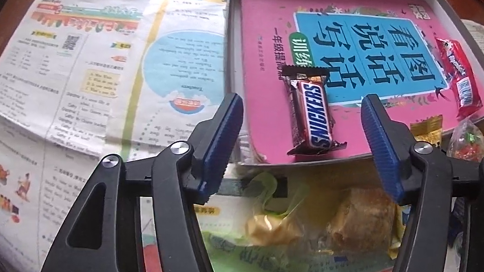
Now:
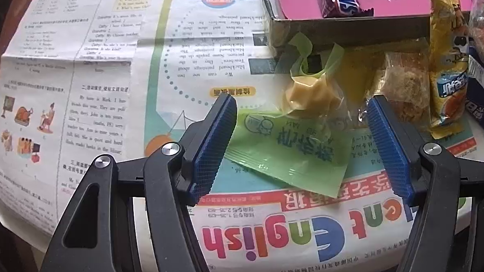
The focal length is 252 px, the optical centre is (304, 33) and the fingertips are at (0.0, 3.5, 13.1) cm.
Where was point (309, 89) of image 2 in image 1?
[269, 231]
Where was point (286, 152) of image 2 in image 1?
[247, 267]
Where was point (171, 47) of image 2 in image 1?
[138, 151]
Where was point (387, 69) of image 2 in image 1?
[352, 207]
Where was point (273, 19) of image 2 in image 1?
[237, 163]
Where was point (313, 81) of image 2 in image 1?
[274, 224]
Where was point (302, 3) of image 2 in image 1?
[273, 125]
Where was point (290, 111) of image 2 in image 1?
[251, 242]
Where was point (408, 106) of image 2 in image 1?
[368, 239]
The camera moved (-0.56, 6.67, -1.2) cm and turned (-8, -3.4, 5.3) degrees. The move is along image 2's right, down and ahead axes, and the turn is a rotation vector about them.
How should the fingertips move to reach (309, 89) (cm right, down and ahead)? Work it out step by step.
Same point in image 1: (269, 231)
Lens distortion: too large to triangulate
Depth ≈ 13.8 cm
Right of the camera = (x - centre x) × depth / focal length = (309 - 304) × 13.8 / 252 = 0.3 cm
Down from the camera = (y - centre y) × depth / focal length = (89 - 33) × 13.8 / 252 = 3.1 cm
Offset = (right, down, depth) - fingertips = (0.3, 3.1, 13.8) - (0.0, 3.5, 13.1) = (0.3, -0.4, 0.7) cm
Between the fingers? maybe
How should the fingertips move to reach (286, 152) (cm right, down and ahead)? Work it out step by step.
Same point in image 1: (247, 267)
Lens distortion: too large to triangulate
Depth ≈ 14.1 cm
Right of the camera ≈ -1.1 cm
Down from the camera ≈ 7.2 cm
Offset = (right, down, depth) - fingertips = (-1.1, 7.2, 14.1) - (0.0, 3.5, 13.1) = (-1.1, 3.7, 1.0) cm
Between the fingers? no
